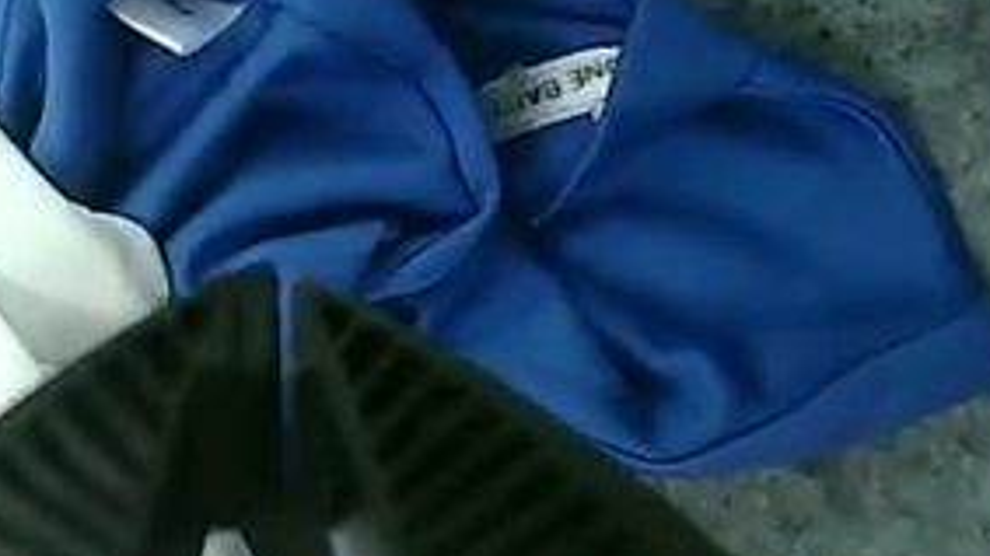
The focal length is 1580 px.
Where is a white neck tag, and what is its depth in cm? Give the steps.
Position in the image: (180, 19)
Edges: (109, 2), (221, 32)
Size in pixels = sqrt((221 - 109)^2 + (32 - 2)^2) = 116 px
True size ≈ 1.6 cm
Depth = focal length * true size / size in pixels = 1580 * 1.6 / 116 = 21.8 cm
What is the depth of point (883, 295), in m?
0.245
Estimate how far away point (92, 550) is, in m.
0.097
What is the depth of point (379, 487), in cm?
10.5
